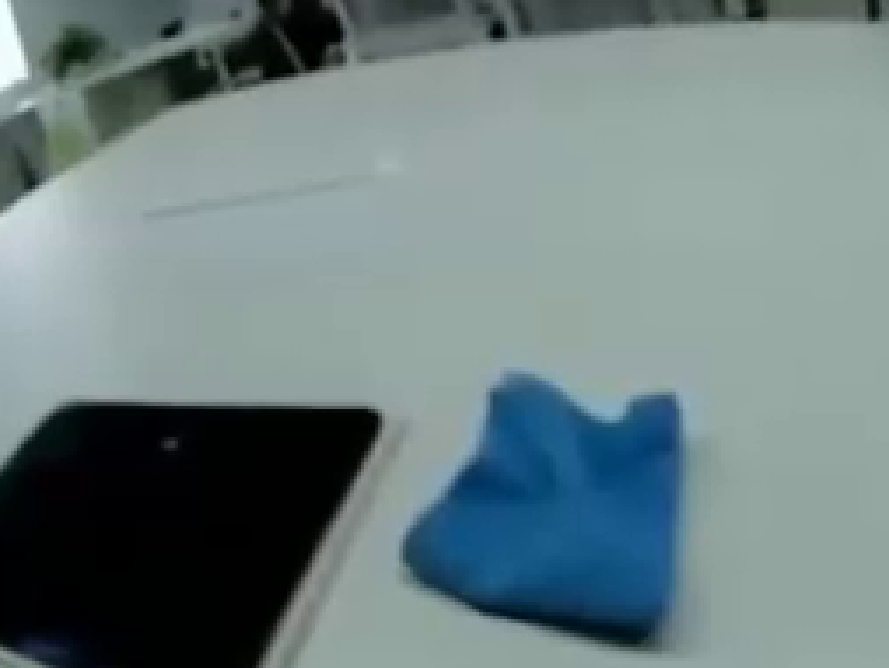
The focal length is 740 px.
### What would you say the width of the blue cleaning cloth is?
3.1 inches

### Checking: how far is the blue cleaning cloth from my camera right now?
9.1 inches

